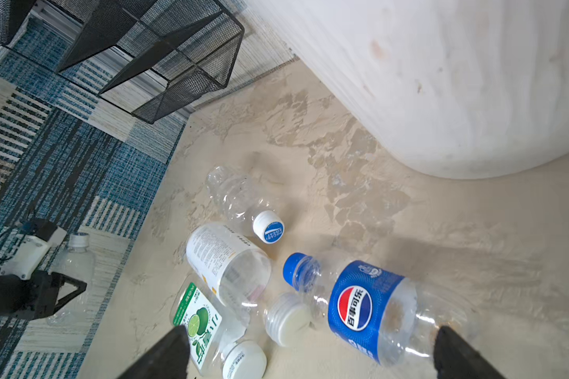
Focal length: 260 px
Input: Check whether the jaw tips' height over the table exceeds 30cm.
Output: nope
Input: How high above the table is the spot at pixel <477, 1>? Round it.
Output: 15cm
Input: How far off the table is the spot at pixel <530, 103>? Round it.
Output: 8cm
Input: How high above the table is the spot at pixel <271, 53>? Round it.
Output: 2cm
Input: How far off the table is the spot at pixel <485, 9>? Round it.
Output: 15cm
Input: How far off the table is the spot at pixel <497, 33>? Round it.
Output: 14cm
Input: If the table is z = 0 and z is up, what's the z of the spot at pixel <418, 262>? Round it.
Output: 0cm
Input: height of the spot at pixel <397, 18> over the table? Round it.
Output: 16cm
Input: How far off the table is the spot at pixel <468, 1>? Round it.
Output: 16cm
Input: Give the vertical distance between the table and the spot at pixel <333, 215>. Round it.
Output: 0cm
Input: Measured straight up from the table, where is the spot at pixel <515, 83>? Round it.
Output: 10cm
